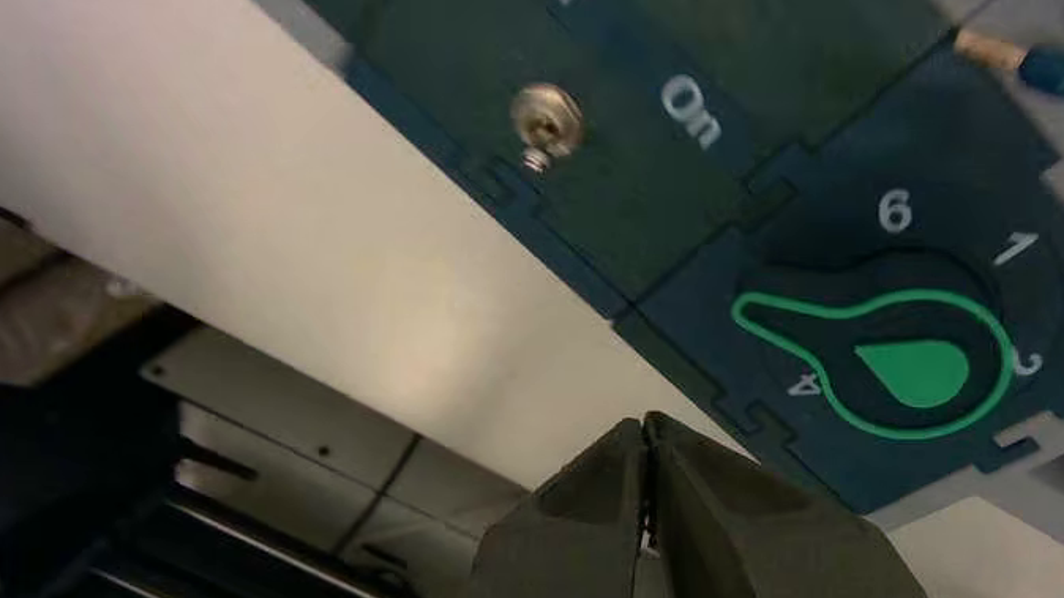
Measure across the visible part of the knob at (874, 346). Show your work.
Physical span ~ 4.3 cm
Endpoints: (864, 263), (885, 437)
Apparent span = sqrt((885 - 864)**2 + (437 - 263)**2) = 175 px
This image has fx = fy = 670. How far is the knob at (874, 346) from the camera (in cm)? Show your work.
Depth = focal length * physical span / apparent span = 670 * 4.3 / 175 = 16.5 cm
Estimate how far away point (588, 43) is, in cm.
15.5
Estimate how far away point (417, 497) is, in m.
0.507
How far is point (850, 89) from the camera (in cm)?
14.7
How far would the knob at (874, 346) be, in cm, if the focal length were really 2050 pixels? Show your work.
Depth = focal length * physical span / apparent span = 2050 * 4.3 / 175 = 50.4 cm
